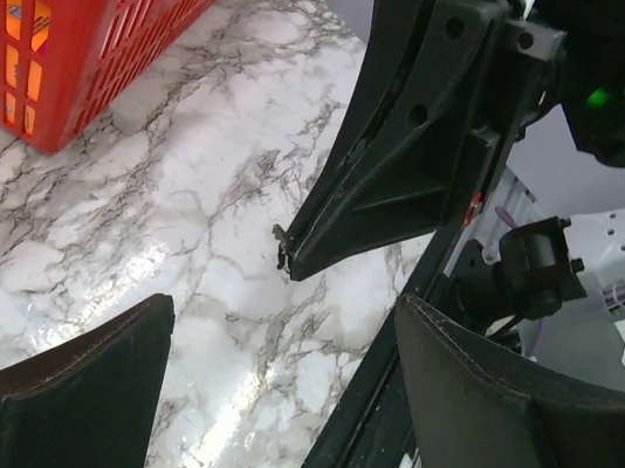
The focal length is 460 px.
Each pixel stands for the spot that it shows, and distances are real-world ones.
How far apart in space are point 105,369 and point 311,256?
10.6cm

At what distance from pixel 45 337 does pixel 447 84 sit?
0.299m

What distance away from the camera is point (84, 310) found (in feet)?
1.080

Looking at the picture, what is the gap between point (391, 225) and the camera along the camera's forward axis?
0.709 feet

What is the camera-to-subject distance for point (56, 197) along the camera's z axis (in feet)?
1.161

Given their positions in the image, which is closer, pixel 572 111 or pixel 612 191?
pixel 572 111

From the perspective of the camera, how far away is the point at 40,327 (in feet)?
1.013

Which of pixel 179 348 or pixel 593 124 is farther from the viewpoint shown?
pixel 179 348

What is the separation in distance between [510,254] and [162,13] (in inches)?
15.36

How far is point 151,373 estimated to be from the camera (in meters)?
0.126

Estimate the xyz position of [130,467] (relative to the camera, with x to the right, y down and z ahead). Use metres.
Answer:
(-0.045, 0.058, 0.110)

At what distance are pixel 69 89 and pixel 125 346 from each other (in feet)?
0.776

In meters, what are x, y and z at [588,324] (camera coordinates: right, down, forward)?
(0.418, 0.138, 0.695)

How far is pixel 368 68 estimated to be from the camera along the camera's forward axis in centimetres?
19.2

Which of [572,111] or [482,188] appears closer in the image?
[482,188]

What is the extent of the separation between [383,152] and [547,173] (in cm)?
64.5

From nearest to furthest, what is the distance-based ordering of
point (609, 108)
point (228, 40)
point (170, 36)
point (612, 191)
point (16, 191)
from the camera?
point (609, 108) < point (16, 191) < point (170, 36) < point (228, 40) < point (612, 191)

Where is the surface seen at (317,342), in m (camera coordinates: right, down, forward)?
(0.005, 0.101, 0.426)

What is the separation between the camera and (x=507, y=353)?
0.094m

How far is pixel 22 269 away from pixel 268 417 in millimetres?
217

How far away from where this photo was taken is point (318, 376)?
411 mm

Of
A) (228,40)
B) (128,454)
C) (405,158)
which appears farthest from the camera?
(228,40)

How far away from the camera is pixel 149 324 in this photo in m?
0.125
